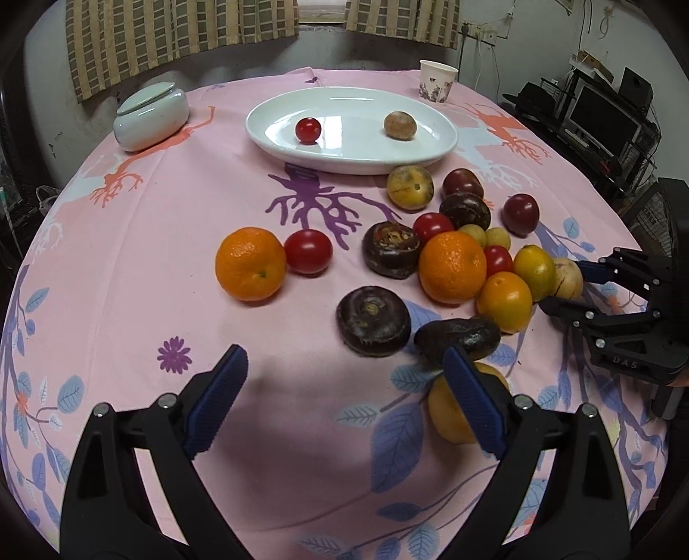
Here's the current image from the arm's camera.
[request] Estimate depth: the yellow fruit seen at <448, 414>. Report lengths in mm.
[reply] Estimated at 108 mm.
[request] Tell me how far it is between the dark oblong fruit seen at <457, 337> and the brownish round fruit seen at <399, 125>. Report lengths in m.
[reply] About 0.257 m, straight-line.
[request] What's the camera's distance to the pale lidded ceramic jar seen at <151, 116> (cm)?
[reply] Its depth is about 25.9 cm.
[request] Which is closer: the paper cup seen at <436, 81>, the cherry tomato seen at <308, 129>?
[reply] the cherry tomato
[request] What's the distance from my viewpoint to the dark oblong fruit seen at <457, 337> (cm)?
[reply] Around 11.9 cm.
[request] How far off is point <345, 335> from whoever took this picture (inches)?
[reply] Roughly 5.6 in.
